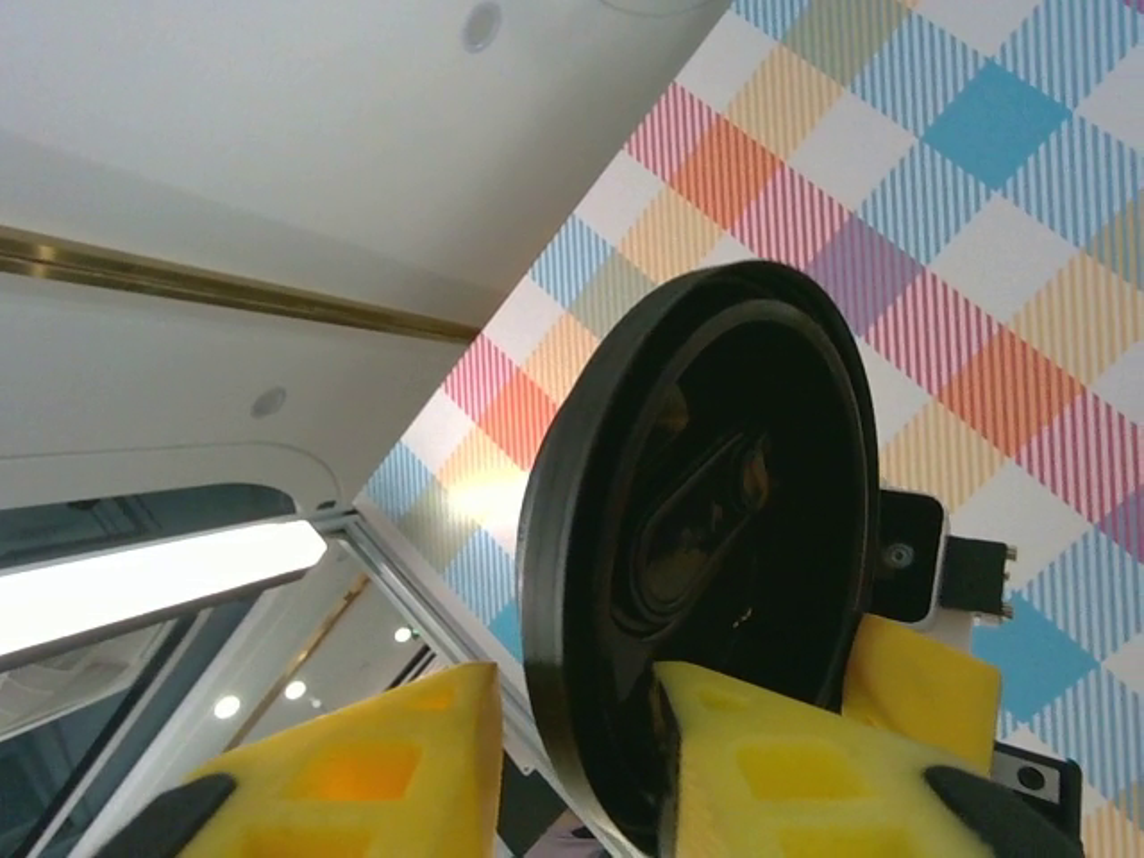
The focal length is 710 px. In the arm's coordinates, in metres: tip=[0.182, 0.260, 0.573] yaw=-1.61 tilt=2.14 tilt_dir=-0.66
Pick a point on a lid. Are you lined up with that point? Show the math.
Lid: pixel (698, 517)
Where the gripper would land if it went straight down: (603, 729)
Gap right in the image ≈ 0.037 m
Gap up in the image ≈ 0.027 m
Image right, in the arm's axes = (cos(yaw), sin(yaw)) = (cos(-1.61), sin(-1.61)) = (-0.039, -0.999)
Image up, in the arm's axes = (-sin(yaw), cos(yaw)) = (0.999, -0.039)
Move = gap right × image right + gap up × image up = 0.037 × (-0.039, -0.999) + 0.027 × (0.999, -0.039) = (0.026, -0.038) m
Goal = tip + move = (0.182, 0.260) + (0.026, -0.038) = (0.208, 0.222) m
Distance to move = √(0.026² + (-0.038)²) = 0.046 m
Lined up (within 0.02 m)? 0.046 ≥ 0.02, so no
